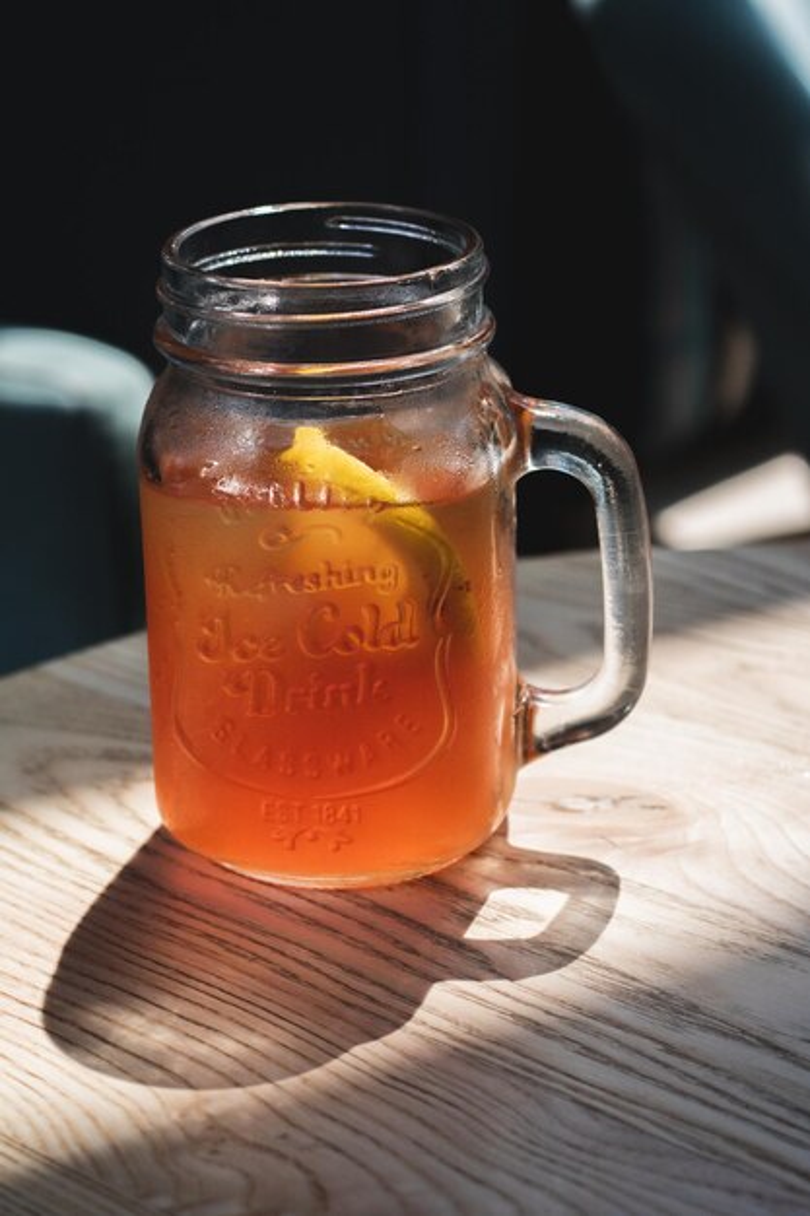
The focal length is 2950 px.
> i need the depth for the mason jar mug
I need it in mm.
About 577 mm.
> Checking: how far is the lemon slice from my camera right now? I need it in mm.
About 576 mm.
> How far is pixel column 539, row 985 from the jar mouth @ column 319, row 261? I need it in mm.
About 165 mm.
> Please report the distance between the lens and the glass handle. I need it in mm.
About 620 mm.
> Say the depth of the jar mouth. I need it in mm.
About 634 mm.
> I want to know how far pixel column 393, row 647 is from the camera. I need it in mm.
About 582 mm.
